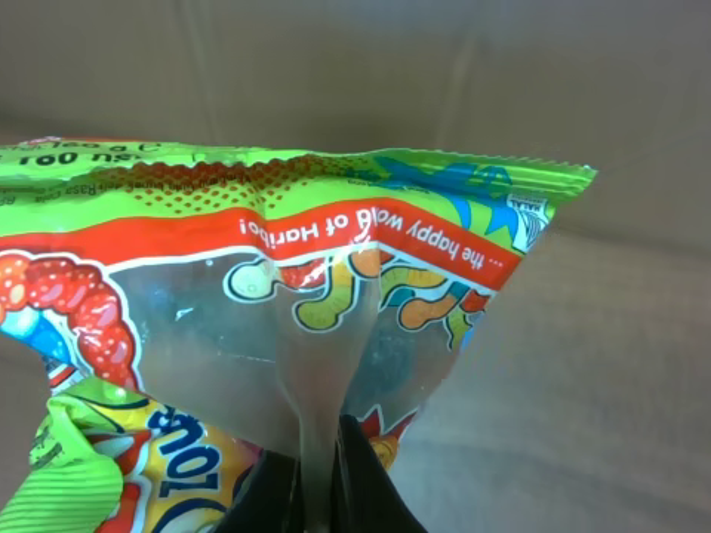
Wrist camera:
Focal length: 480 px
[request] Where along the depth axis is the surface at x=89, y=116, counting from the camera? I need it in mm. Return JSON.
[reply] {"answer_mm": 343}
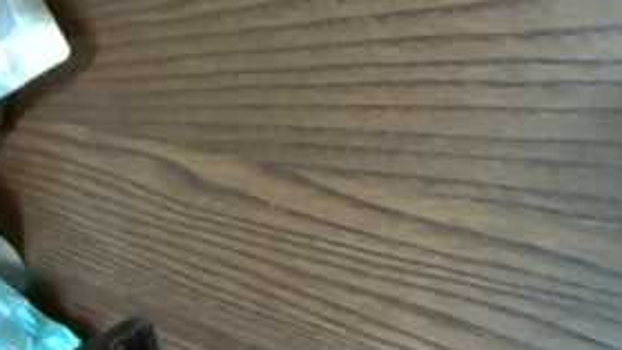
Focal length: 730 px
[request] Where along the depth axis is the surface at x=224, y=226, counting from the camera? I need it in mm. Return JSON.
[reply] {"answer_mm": 295}
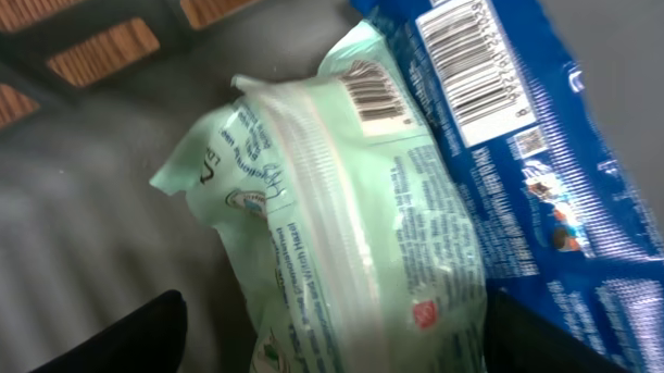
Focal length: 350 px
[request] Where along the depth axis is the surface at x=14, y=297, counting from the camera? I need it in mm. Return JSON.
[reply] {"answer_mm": 112}
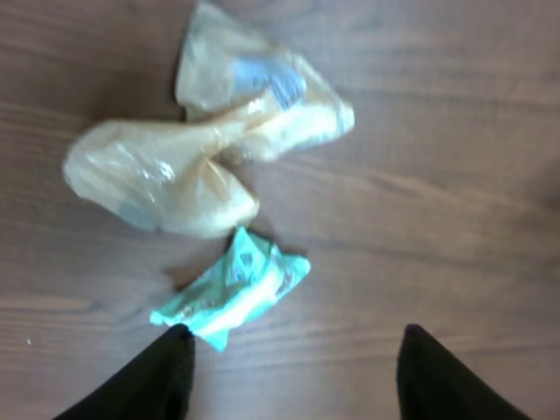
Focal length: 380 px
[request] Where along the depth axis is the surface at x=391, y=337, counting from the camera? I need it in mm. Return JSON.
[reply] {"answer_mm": 411}
